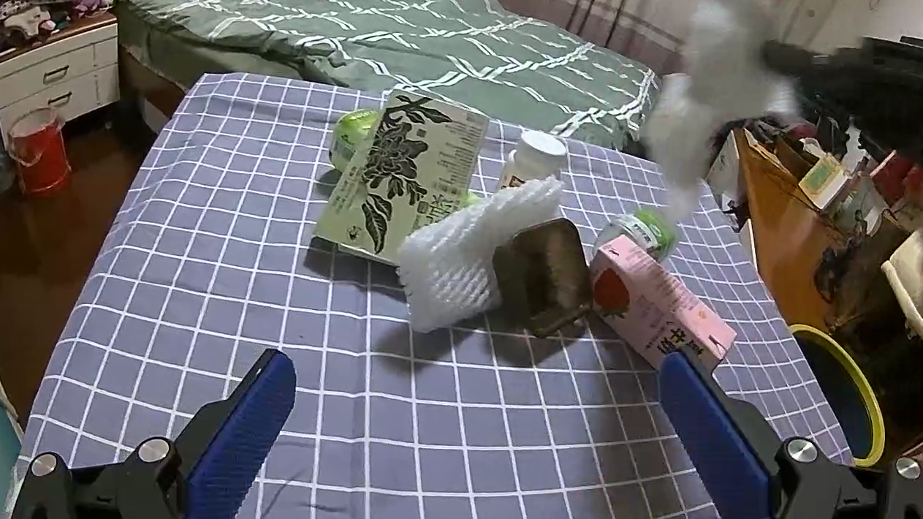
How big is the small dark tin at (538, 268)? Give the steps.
Physical size ≈ 7.4 cm
Endpoints: (528, 230), (557, 333)
Size in the image = sqrt((557 - 528)^2 + (333 - 230)^2) = 107 px
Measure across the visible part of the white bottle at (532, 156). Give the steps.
Physical size ≈ 4.9 cm
Endpoints: (506, 160), (567, 152)
Size in the image = sqrt((567 - 506)^2 + (160 - 152)^2) = 62 px
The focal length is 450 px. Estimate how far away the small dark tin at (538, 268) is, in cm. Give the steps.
Distance = focal length * physical size / size in the image = 450 * 7.4 / 107 = 31.1 cm
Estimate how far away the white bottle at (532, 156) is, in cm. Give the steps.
Distance = focal length * physical size / size in the image = 450 * 4.9 / 62 = 35.6 cm
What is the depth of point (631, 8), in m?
2.66
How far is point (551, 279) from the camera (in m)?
0.30
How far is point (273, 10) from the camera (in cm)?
130.3
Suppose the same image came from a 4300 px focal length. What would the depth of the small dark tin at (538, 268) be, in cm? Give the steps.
Distance = focal length * physical size / size in the image = 4300 * 7.4 / 107 = 297.4 cm
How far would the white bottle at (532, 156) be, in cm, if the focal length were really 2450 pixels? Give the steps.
Distance = focal length * physical size / size in the image = 2450 * 4.9 / 62 = 193.6 cm
